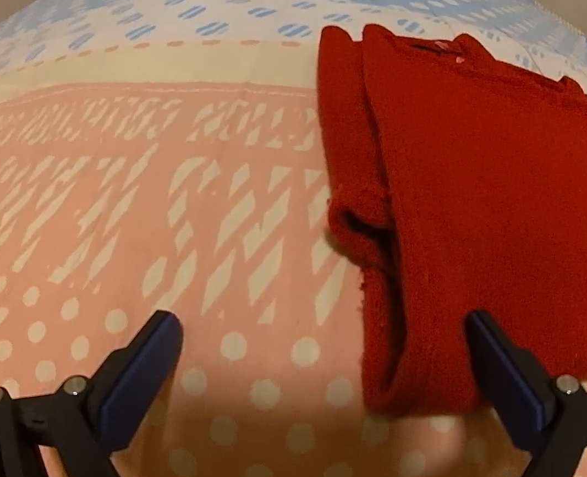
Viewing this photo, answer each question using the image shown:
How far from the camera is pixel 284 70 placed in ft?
0.681

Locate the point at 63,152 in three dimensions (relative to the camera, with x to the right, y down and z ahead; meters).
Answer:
(-0.138, -0.048, 0.162)

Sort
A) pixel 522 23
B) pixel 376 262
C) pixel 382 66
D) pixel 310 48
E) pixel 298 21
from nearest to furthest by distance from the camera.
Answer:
pixel 376 262 → pixel 382 66 → pixel 310 48 → pixel 298 21 → pixel 522 23

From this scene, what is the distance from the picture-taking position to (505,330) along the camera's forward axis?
0.104 meters

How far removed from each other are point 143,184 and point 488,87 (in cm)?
24.0

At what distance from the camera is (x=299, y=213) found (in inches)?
5.46

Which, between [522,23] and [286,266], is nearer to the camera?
[286,266]

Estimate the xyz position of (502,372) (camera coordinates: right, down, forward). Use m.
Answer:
(0.057, 0.039, 0.075)

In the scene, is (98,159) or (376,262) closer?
(376,262)

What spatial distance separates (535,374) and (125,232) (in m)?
0.156

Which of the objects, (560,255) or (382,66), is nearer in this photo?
(560,255)

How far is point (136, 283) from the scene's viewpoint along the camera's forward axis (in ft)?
0.394

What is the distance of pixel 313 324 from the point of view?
0.363 feet

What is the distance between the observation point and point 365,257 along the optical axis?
122mm

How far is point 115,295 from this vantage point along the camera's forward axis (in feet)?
0.384

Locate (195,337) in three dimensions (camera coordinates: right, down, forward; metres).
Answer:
(-0.034, 0.034, 0.108)

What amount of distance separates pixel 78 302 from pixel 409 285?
0.408ft

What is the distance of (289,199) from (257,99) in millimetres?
82

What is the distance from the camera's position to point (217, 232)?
133 millimetres

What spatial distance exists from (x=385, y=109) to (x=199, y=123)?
9.9cm

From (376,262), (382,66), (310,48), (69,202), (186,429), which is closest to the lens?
(186,429)

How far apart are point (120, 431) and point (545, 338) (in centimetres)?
14.7

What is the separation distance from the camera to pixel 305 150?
0.162 metres
